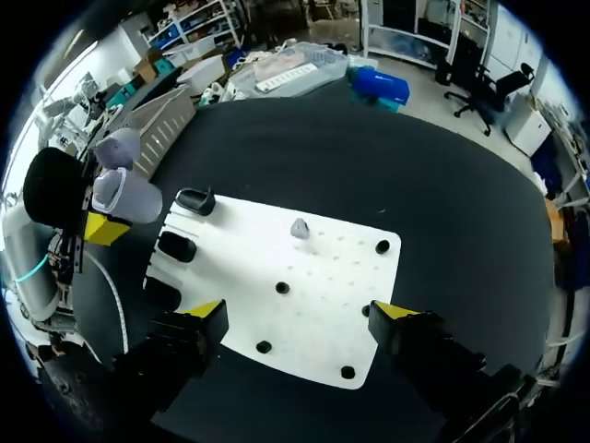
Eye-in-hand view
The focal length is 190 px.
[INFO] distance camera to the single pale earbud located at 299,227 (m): 0.162
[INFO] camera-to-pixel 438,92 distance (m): 1.354
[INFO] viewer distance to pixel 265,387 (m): 0.151
